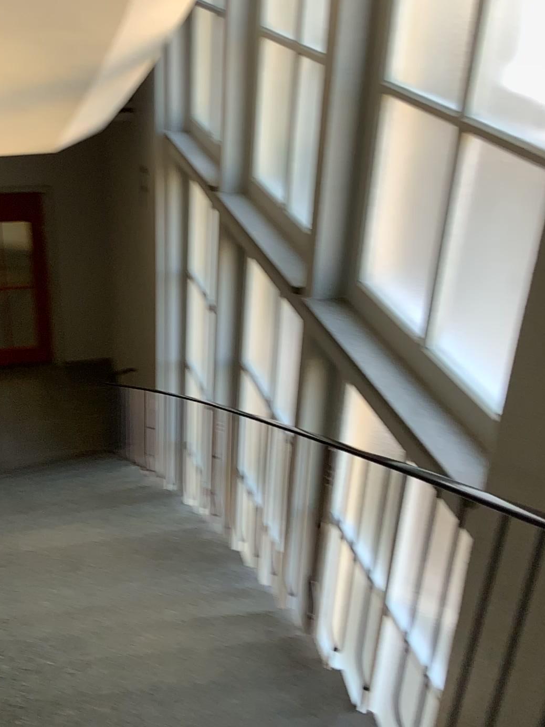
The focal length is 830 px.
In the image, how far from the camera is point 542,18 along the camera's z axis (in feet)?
7.14

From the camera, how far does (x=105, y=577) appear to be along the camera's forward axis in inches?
160

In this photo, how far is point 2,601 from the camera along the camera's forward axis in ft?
12.1

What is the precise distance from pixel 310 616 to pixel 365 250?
1599 mm

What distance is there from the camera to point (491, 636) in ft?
8.13

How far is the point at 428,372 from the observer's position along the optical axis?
3176 millimetres

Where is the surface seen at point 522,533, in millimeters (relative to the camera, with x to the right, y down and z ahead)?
(703, 479, 2401)

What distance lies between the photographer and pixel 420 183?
331 centimetres

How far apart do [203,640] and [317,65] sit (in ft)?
7.65

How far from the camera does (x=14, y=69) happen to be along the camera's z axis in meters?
4.63

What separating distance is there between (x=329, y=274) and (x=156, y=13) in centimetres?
163

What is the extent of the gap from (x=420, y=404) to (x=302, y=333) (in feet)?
3.80

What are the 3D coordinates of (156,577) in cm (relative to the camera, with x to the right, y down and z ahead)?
(-57, 105, 411)

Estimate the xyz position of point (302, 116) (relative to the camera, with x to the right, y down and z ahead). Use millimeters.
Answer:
(128, -1063, 3572)

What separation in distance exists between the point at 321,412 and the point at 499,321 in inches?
54.4

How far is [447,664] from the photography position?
2.60 meters

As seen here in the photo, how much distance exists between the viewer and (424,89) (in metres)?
3.29

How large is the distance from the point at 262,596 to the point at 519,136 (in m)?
2.40
